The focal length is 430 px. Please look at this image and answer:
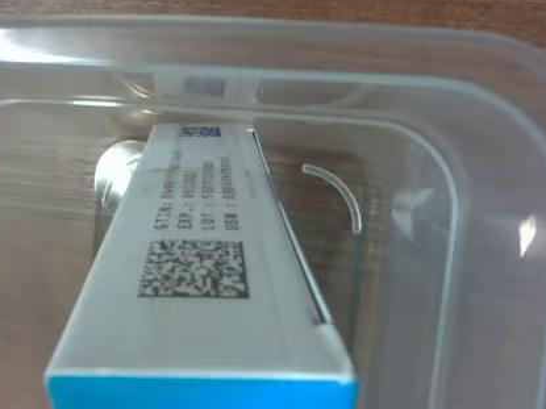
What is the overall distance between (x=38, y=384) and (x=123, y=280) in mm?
157

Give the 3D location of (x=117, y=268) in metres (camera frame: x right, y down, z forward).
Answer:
(-0.024, 0.010, 0.063)

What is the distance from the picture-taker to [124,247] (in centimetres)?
7.0

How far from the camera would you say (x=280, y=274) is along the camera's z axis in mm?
66

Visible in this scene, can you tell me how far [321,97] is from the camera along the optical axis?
6.24 inches

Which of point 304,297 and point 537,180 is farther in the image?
point 537,180

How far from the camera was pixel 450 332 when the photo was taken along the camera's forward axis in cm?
16.3

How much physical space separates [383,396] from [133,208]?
0.13 m

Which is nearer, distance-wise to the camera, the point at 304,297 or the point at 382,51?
the point at 304,297

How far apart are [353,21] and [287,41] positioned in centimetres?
2.4

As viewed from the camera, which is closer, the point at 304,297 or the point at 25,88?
the point at 304,297

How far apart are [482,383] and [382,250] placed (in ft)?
0.20

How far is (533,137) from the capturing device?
15.6 centimetres

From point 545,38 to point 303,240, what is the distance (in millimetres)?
105

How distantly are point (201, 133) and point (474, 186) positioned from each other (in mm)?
98

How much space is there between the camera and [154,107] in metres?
0.16

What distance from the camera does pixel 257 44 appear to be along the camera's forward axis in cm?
15.8

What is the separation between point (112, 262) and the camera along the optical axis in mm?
65

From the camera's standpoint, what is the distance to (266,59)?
15.8 centimetres

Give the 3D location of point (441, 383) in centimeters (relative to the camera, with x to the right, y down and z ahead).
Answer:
(6.1, 6.6, 16.5)

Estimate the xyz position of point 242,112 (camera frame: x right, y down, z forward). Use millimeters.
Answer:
(-12, -35, 161)
